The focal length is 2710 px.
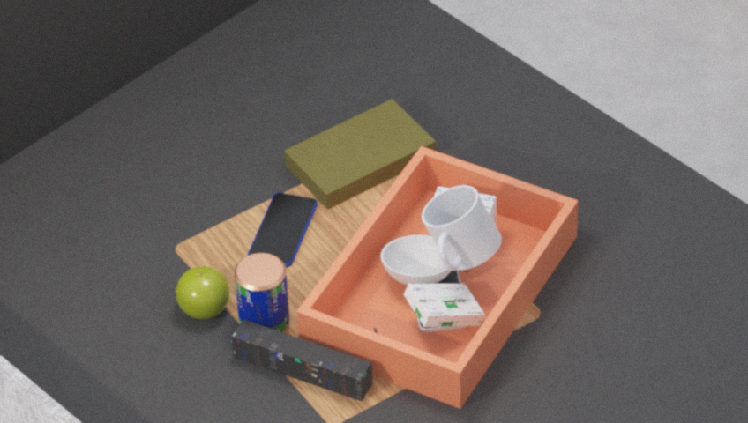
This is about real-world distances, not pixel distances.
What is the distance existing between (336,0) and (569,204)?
66.7cm

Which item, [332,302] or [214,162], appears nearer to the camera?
[332,302]

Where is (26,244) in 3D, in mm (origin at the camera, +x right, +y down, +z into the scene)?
(-520, 50, 4057)

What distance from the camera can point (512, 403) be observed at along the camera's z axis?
12.481 ft

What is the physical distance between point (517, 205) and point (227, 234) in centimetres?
43.6

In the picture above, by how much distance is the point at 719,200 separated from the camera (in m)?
4.077

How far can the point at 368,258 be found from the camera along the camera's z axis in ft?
13.077

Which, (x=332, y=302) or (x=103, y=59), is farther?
(x=103, y=59)

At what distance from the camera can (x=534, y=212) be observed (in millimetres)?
4022

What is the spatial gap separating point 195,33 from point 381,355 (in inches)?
31.41

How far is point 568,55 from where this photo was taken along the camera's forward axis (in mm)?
5249

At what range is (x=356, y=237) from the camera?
394.0 cm

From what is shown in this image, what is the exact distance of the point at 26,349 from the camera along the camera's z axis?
390.6 cm

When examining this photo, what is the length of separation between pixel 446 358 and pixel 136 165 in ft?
2.060

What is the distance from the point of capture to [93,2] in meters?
4.145

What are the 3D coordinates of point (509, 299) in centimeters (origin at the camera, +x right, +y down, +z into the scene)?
(19.2, 12.5, 384.3)
